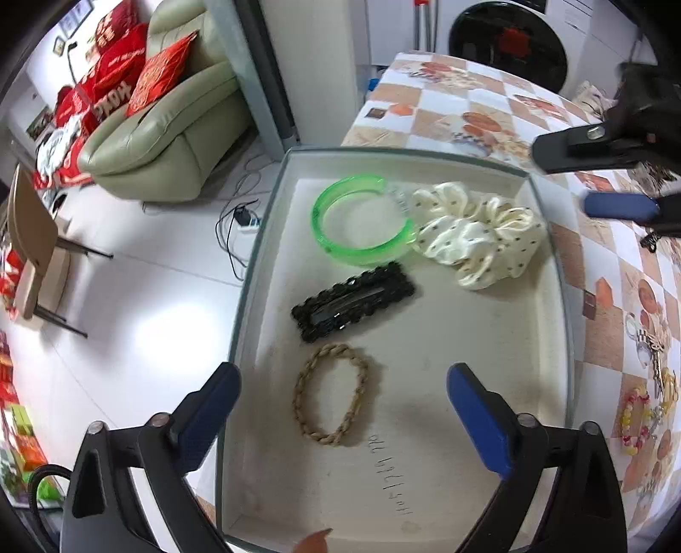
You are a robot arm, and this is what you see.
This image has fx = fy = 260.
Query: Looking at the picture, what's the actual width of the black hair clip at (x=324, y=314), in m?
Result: 0.026
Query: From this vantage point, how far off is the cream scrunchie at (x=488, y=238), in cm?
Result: 14.5
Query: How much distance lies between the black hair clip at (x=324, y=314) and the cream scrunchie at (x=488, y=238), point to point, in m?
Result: 0.115
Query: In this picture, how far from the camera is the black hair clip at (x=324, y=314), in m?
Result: 0.165
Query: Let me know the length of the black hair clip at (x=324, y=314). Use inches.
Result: 3.1
